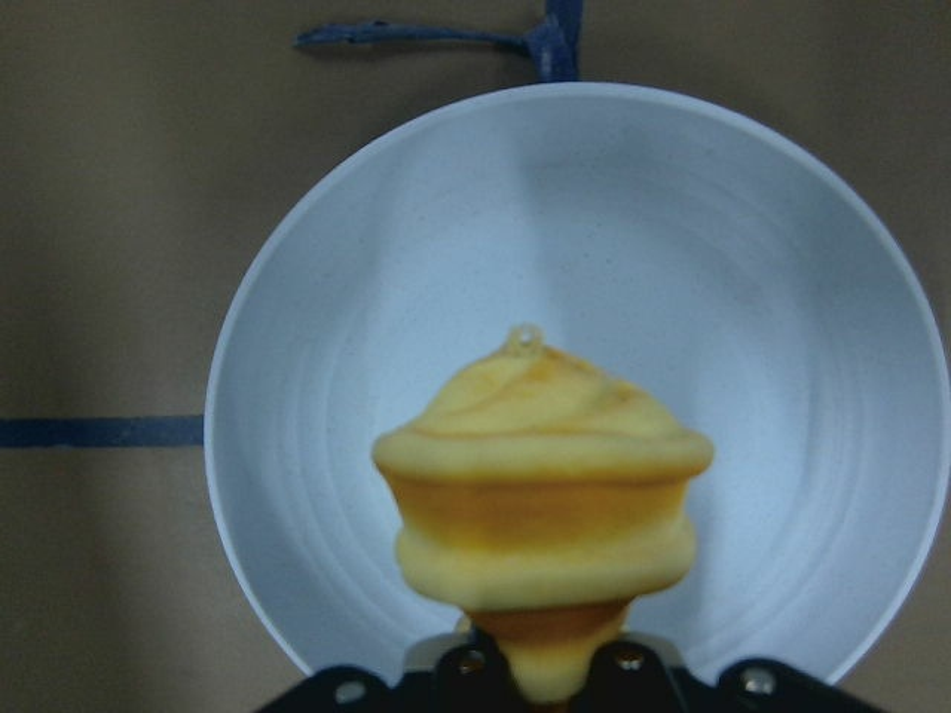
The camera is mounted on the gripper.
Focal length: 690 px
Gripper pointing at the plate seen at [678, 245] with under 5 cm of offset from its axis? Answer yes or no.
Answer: No
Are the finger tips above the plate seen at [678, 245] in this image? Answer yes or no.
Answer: No.
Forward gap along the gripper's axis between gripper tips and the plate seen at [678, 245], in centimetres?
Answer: 4.3 cm more.
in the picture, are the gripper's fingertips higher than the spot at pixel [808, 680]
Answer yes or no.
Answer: Yes.
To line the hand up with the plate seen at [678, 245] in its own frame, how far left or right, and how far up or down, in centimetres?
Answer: You'd move 4.4 cm to the right and 8.4 cm up.
